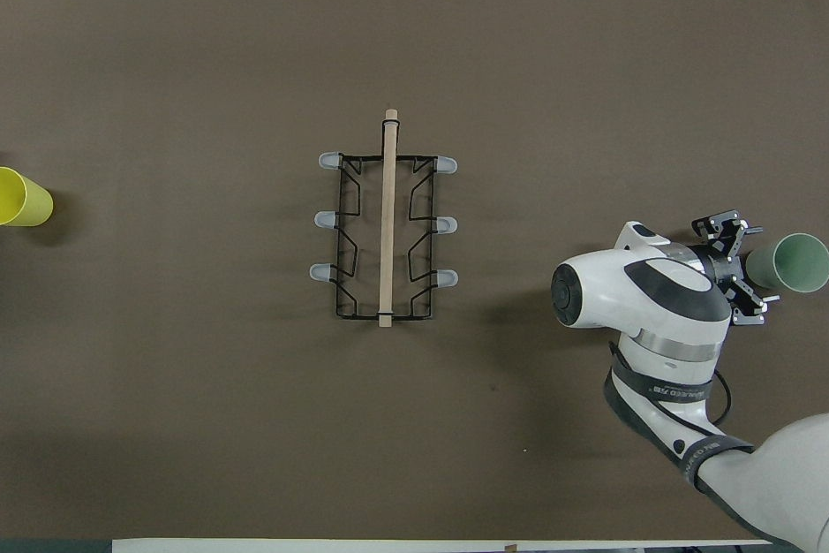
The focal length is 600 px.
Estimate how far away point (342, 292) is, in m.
0.845
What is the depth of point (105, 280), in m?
0.845
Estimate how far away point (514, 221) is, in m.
0.859
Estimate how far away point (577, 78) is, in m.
0.885
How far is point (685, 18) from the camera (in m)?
0.889
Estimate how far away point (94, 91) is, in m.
0.881
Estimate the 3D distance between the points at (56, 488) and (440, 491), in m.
0.516
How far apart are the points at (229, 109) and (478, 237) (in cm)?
40.4
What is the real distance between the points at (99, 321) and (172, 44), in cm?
41.2
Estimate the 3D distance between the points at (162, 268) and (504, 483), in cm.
55.6
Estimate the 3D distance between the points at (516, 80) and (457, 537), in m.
0.642
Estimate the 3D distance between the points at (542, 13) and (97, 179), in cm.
69.0
